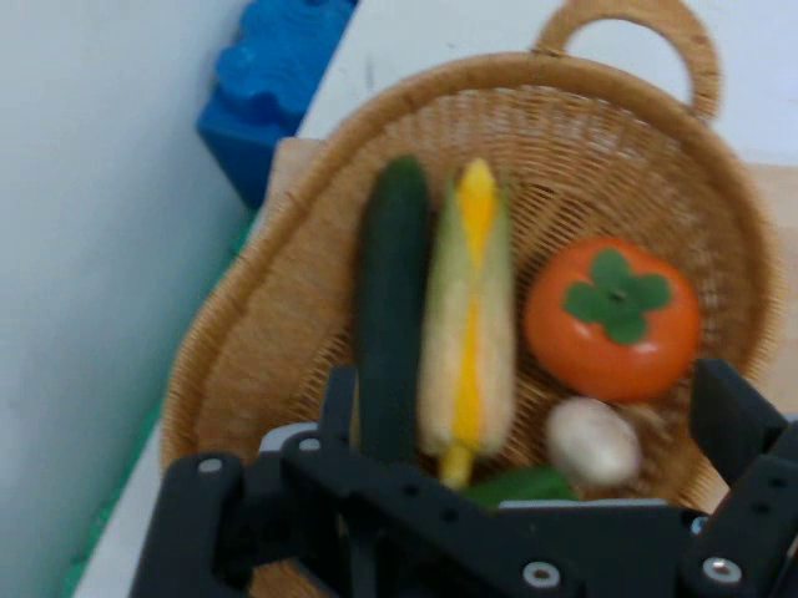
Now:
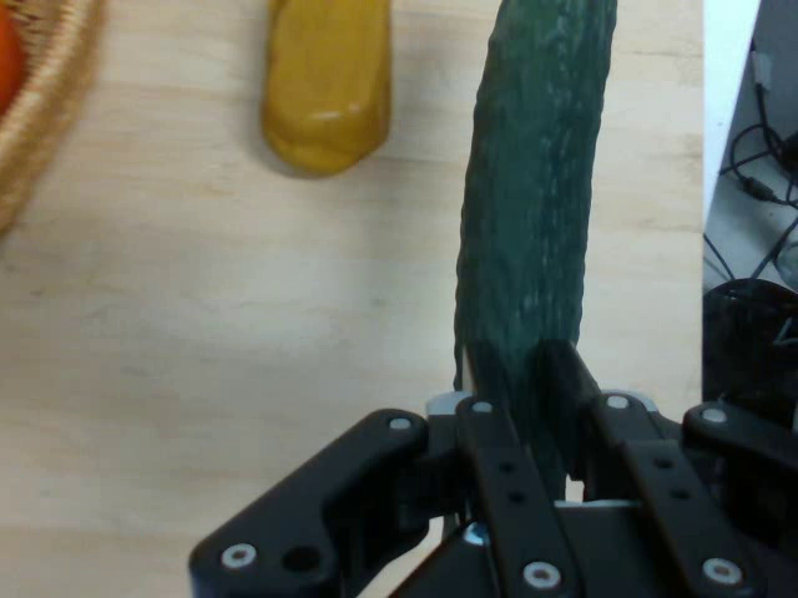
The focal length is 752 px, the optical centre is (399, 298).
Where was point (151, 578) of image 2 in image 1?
out of view
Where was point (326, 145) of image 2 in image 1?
out of view
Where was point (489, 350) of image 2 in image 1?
out of view
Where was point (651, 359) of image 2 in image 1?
out of view
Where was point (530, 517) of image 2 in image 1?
on the gripper
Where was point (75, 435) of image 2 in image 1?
out of view
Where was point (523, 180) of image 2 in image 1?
out of view
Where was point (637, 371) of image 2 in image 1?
out of view
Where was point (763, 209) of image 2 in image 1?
out of view
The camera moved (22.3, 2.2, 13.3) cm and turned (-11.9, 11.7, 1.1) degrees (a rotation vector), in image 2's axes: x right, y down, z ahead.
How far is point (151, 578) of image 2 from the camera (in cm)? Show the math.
Same point in image 1: out of view, so can't triangulate
Estimated depth ≈ 30.0 cm
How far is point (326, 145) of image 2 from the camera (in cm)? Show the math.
Same point in image 1: out of view, so can't triangulate
Estimated depth ≈ 30.2 cm
